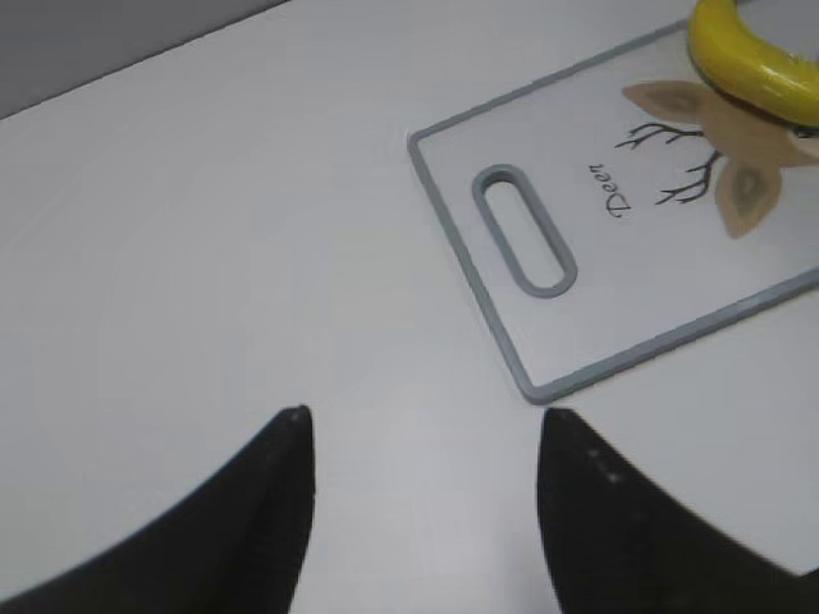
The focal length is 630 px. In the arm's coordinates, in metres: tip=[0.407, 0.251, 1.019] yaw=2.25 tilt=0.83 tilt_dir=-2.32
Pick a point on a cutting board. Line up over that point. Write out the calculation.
Cutting board: at (658, 220)
Where the gripper would land: (485, 551)
Gap right in the picture ≈ 0.120 m
Gap up in the picture ≈ 0.198 m
Picture right, in the arm's axes = (cos(yaw), sin(yaw)) = (cos(2.25), sin(2.25)) = (-0.628, 0.778)
Picture up, in the arm's axes = (-sin(yaw), cos(yaw)) = (-0.778, -0.628)
Move = gap right × picture right + gap up × picture up = 0.120 × (-0.628, 0.778) + 0.198 × (-0.778, -0.628) = (-0.229, -0.031) m
Goal = tip + move = (0.407, 0.251) + (-0.229, -0.031) = (0.178, 0.220) m
Distance to move = √((-0.229)² + (-0.031)²) = 0.231 m
Lined up before moving (within 0.02 m)? 0.231 ≥ 0.02, so no
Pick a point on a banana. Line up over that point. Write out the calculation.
Banana: at (744, 64)
Where the gripper would land: (485, 551)
Gap right in the picture ≈ 0.180 m
Gap up in the picture ≈ 0.292 m
Picture right, in the arm's axes = (cos(yaw), sin(yaw)) = (cos(2.25), sin(2.25)) = (-0.628, 0.778)
Picture up, in the arm's axes = (-sin(yaw), cos(yaw)) = (-0.778, -0.628)
Move = gap right × picture right + gap up × picture up = 0.180 × (-0.628, 0.778) + 0.292 × (-0.778, -0.628) = (-0.340, -0.043) m
Goal = tip + move = (0.407, 0.251) + (-0.340, -0.043) = (0.067, 0.208) m
Distance to move = √((-0.340)² + (-0.043)²) = 0.343 m
Lined up before moving (within 0.02 m)? 0.343 ≥ 0.02, so no
